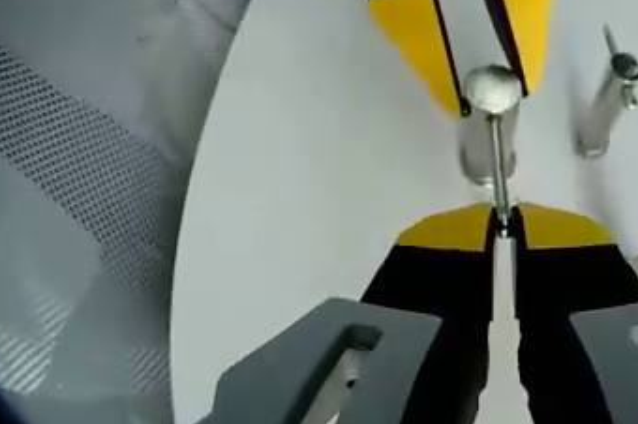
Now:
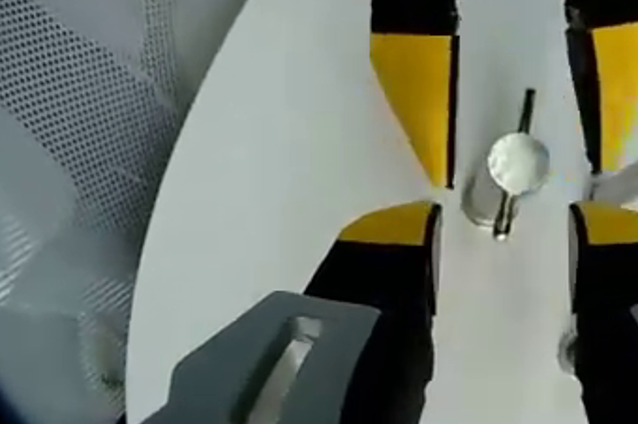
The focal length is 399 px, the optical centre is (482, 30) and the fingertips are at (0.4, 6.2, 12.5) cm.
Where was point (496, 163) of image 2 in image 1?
[475, 93]
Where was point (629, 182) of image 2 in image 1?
[606, 98]
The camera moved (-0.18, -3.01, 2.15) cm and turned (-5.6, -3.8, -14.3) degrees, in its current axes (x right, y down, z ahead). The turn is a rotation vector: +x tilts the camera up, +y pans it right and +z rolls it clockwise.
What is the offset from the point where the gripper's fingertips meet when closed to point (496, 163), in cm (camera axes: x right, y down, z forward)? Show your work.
In image 1: (475, 93)
Lens distortion: small
Corrected for the turn = (475, 93) rotated by (5.6, 3.8, 14.3) degrees = (491, 54)
Shift in y = 54 - 163 = -109 px
Pixels from centre = 54 - 30 = 24 px
Depth = (focal length × move down - pixels from centre × move ahead) / shift = (399 × (-3.01) - 24 × 2.15) / (-109) = (-1200.99 - 51.6) / (-109) = -1252.59 / (-109) = 11.5 cm
Right of the camera ≈ 0.4 cm
Down from the camera ≈ 4.0 cm
From the fingertips = (right, down, depth) - fingertips = (0.4, 4.0, 11.5) - (0.4, 6.2, 12.5) = (0.0, -2.2, -1.0) cm
Is that point where the fingertips would close? no
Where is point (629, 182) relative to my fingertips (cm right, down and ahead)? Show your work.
In image 1: (606, 98)
Lens distortion: too large to triangulate
Depth by eye ≈ 13.1 cm
Right of the camera ≈ 5.3 cm
Down from the camera ≈ 5.6 cm
From the fingertips = (right, down, depth) - fingertips = (5.3, 5.6, 13.1) - (0.4, 6.2, 12.5) = (4.9, -0.6, 0.6) cm
Is that point where the fingertips would close? maybe
